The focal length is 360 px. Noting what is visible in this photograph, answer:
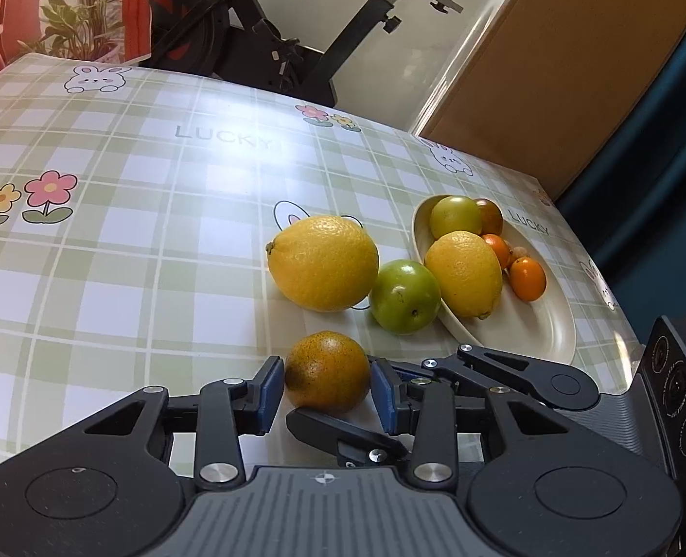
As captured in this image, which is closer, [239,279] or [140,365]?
[140,365]

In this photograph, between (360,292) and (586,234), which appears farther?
(586,234)

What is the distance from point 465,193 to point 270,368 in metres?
0.366

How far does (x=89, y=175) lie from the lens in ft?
0.666

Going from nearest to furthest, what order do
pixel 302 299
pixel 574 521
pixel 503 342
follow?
pixel 574 521
pixel 302 299
pixel 503 342

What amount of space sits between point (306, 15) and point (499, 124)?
2.864ft

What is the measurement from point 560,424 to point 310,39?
4.477 feet

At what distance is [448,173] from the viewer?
1.417 feet

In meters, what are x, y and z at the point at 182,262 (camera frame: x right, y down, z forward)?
(-0.093, -0.010, 0.198)

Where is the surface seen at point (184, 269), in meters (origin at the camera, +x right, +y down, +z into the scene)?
(-0.091, -0.005, 0.195)

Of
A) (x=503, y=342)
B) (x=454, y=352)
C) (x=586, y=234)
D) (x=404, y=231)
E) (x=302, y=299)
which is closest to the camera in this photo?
(x=302, y=299)

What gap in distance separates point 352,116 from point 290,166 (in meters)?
0.179

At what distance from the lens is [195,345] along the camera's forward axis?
172mm

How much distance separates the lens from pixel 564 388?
0.154m

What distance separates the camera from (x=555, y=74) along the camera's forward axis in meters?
0.490

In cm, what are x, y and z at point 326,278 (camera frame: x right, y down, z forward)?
(-0.8, 0.0, 18.4)

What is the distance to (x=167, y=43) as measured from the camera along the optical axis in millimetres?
849

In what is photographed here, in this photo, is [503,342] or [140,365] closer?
[140,365]

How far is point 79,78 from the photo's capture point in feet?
0.864

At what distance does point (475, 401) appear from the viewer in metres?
0.095

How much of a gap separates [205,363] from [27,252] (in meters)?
0.128

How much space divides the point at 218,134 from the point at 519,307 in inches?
12.37

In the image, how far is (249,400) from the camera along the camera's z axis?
10.0 centimetres
